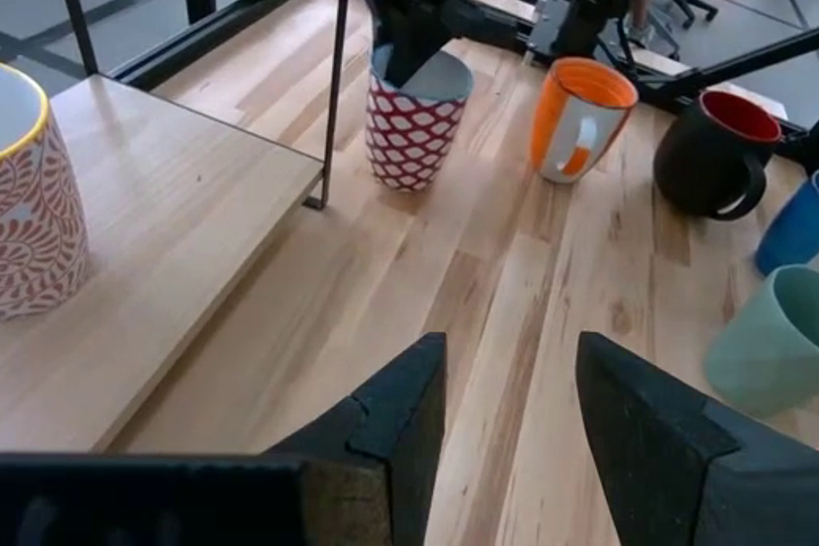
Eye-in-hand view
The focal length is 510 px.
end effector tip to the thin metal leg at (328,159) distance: 32.1 cm
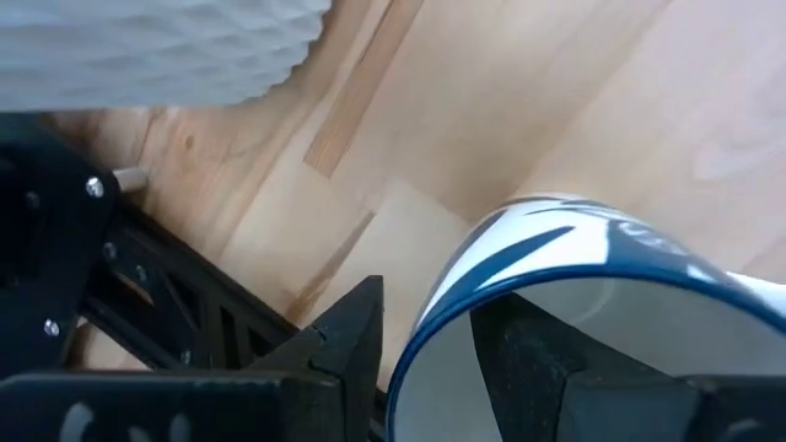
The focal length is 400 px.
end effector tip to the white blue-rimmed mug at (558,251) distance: 4.1 cm
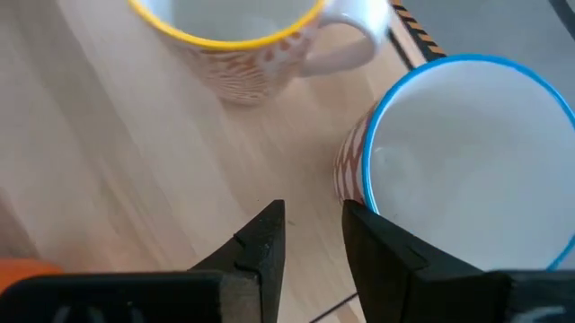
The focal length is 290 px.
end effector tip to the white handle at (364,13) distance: 7.9 cm
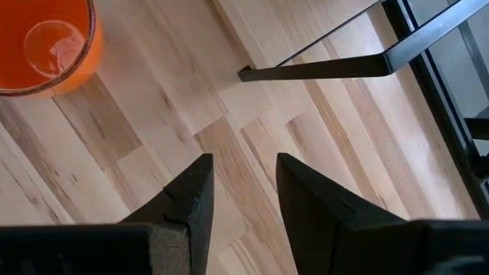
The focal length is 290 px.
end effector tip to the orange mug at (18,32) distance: 22.8 cm
